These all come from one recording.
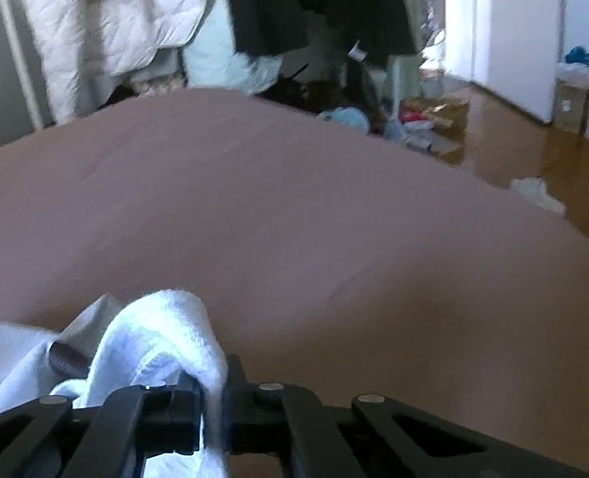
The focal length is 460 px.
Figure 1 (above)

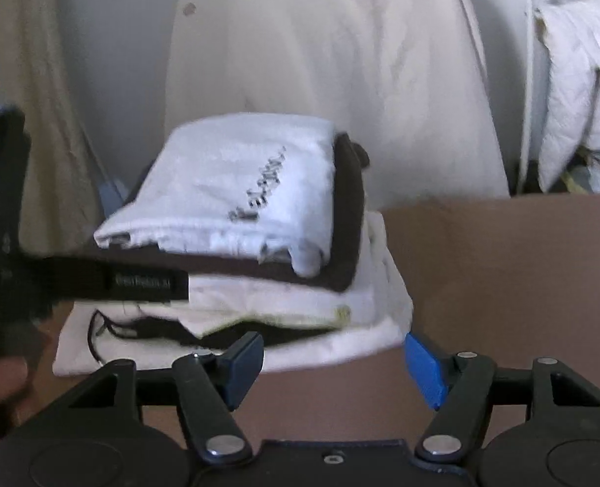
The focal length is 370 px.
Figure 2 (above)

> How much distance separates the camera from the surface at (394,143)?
0.789 metres
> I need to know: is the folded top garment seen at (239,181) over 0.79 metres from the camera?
no
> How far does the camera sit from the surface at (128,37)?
0.876 metres
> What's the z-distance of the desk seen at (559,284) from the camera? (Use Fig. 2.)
0.453 metres
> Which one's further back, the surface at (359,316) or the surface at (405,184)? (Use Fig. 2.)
the surface at (405,184)
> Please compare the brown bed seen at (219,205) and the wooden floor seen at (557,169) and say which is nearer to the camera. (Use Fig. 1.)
the brown bed
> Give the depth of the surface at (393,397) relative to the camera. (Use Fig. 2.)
0.376 metres
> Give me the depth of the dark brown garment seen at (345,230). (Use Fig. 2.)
0.385 metres
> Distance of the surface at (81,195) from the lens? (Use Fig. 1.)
0.534 metres
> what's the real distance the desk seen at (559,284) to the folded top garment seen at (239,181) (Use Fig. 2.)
0.482 metres
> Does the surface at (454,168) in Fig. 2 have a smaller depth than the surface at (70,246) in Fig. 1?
no
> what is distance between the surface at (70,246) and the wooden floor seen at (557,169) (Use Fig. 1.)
2.181 metres
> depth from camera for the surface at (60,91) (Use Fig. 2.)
0.825 metres
